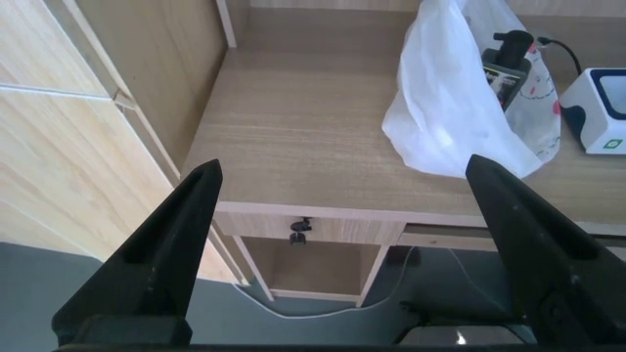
[request] Let me know the depth of the point at (158,148). Reply in plain English.
[reply] The distance from the camera to the point at (158,148) is 45.6 cm.
[request] How far are the point at (158,148) and the point at (471,262) from each other? Reply in plain English.
[reply] The estimated distance from the point at (471,262) to the point at (158,148) is 102.0 cm.
[request] Report the depth value at the point at (471,262). Reply in plain English.
[reply] The photo places the point at (471,262) at a depth of 107.6 cm.
